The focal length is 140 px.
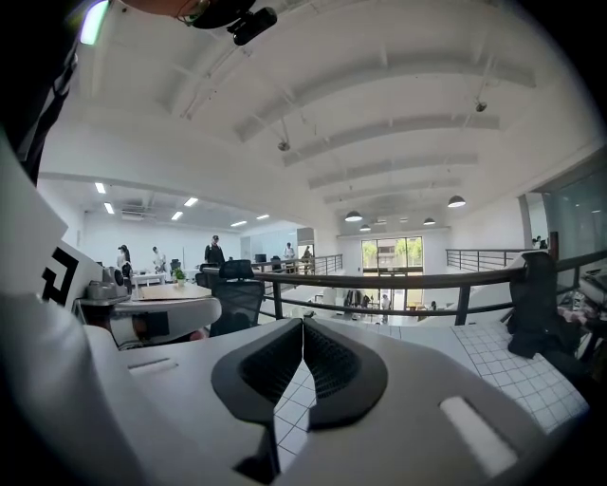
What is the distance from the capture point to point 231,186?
2492mm

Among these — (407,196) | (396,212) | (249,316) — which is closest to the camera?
(249,316)

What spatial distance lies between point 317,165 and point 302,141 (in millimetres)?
1056

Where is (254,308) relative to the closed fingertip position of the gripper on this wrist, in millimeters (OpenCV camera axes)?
(-408, 480, 1006)

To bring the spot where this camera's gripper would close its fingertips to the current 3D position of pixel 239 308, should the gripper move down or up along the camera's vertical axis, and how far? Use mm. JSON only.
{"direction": "down", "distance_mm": 481}

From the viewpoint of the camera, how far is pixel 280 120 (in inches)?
79.34

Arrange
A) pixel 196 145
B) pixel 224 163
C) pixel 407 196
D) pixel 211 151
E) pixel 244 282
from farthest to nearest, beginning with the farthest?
pixel 407 196
pixel 224 163
pixel 211 151
pixel 196 145
pixel 244 282

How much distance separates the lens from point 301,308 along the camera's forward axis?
14.230 ft

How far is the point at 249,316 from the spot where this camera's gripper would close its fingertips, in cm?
119.7

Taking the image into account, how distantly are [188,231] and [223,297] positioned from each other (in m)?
6.425

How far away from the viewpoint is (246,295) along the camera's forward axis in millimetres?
1165

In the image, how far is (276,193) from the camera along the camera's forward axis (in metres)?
3.594

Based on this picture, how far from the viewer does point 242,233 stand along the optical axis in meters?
6.381

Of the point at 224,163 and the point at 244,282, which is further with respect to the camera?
the point at 224,163

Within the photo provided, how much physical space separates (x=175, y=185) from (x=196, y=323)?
99.40 inches

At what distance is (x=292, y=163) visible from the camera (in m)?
3.527

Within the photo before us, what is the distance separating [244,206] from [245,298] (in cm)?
219.1

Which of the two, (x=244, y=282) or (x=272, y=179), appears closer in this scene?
(x=244, y=282)

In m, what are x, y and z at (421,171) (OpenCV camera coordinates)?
(3.688, -2.331, 3.444)

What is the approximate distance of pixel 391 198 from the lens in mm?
5210

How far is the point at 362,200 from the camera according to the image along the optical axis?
581.9 centimetres

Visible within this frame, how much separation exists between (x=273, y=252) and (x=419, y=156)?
19.970ft

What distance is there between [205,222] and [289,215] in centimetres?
425.1

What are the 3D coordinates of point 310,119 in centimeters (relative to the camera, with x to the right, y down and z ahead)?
(12.9, -245.4, 224.5)

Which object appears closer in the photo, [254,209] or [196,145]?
[196,145]

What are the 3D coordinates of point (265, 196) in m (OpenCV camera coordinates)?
(-0.926, -1.158, 3.246)

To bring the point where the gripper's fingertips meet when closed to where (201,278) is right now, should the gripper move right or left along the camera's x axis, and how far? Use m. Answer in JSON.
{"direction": "left", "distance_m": 1.631}
